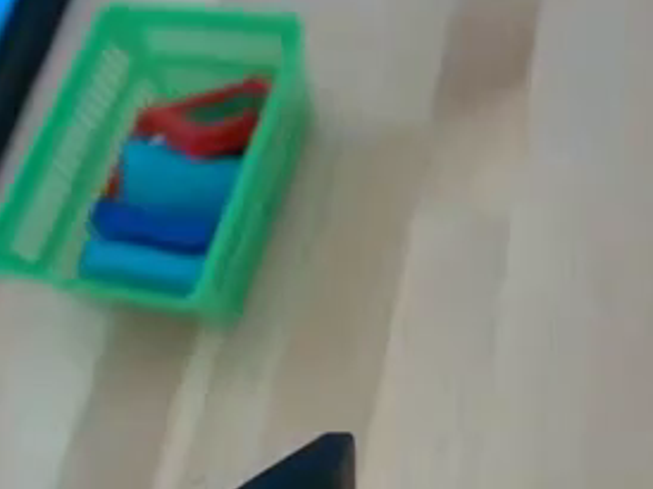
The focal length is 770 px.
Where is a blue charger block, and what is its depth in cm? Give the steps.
Location: (177, 184)
Edges: (171, 212), (181, 156)
Span in the image = √((181 − 171)² + (212 − 156)²) = 57 px
Real span ≈ 2.6 cm
Distance from the camera = focal length × real span ÷ span in the image = 770 × 2.6 ÷ 57 = 35.1 cm
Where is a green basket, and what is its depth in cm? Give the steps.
Location: (160, 53)
Edges: (54, 111), (280, 195)
Span in the image = √((280 − 54)² + (195 − 111)²) = 241 px
Real span ≈ 11.5 cm
Distance from the camera = focal length × real span ÷ span in the image = 770 × 11.5 ÷ 241 = 36.7 cm
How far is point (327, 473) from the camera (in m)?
0.091
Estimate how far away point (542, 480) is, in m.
0.314
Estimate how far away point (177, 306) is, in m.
0.311
